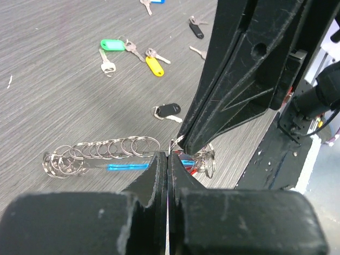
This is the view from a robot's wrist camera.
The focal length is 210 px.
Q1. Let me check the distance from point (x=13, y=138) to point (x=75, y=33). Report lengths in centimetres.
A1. About 21.1 cm.

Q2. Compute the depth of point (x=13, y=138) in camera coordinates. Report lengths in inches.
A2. About 11.2 in.

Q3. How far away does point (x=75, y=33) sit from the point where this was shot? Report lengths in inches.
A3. About 15.0 in.

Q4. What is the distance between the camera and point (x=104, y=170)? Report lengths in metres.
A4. About 0.307 m.

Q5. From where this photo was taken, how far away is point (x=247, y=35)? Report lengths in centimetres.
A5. About 12.3 cm.

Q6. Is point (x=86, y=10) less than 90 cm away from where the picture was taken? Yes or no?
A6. Yes.

